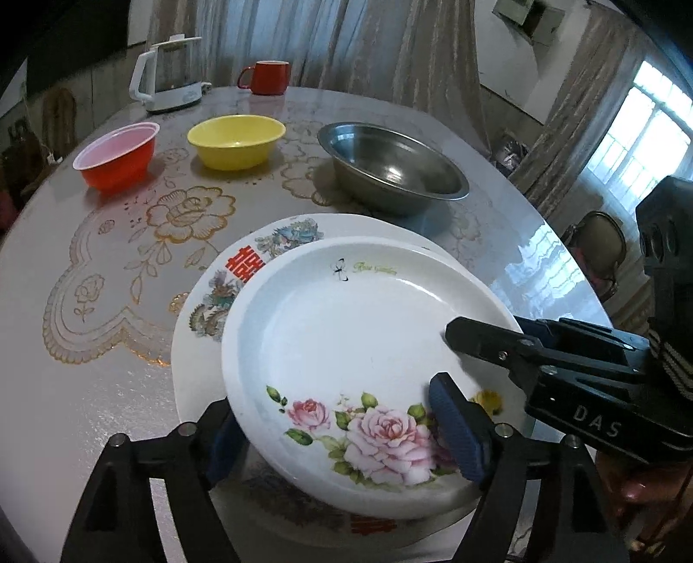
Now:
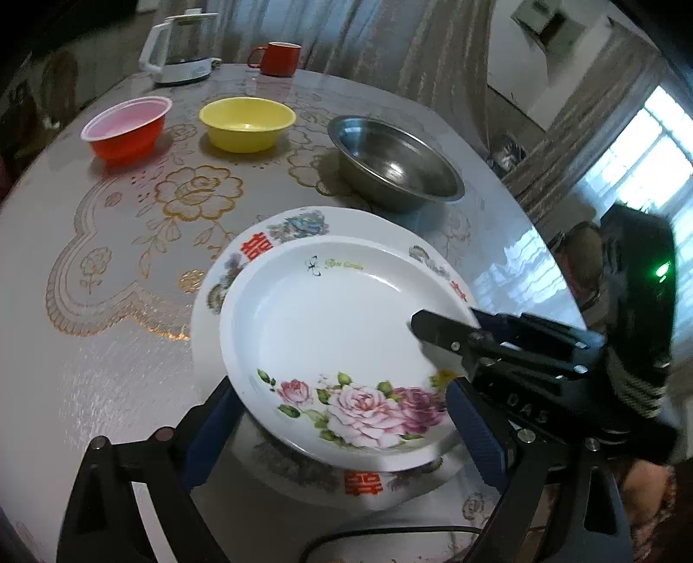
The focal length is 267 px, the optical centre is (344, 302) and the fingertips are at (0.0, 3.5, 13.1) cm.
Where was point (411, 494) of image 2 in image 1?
[429, 531]
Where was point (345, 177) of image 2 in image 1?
[342, 185]
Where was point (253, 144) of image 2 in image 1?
[244, 161]
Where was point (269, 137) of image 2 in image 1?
[260, 152]
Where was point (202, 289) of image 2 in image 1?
[184, 311]
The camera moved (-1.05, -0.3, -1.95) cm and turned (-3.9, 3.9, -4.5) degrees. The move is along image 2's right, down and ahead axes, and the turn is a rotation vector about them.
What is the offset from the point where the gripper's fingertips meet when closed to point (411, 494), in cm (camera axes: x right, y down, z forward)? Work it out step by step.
Match in image 1: (429, 531)
Lens distortion: too large to triangulate
Depth ≈ 11.3 cm
Right of the camera ≈ 3.6 cm
Down from the camera ≈ 10.4 cm
Offset = (right, down, depth) - fingertips = (3.6, 10.4, 11.3) - (0.0, 3.5, 13.1) = (3.6, 6.9, -1.8) cm
Between the fingers? no
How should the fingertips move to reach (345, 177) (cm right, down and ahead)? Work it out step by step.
Match in image 1: (342, 185)
Lens distortion: too large to triangulate
Depth ≈ 27.4 cm
Right of the camera ≈ 0.0 cm
Down from the camera ≈ -13.9 cm
Offset = (right, down, depth) - fingertips = (0.0, -13.9, 27.4) - (0.0, 3.5, 13.1) = (0.0, -17.4, 14.3) cm
Between the fingers? no
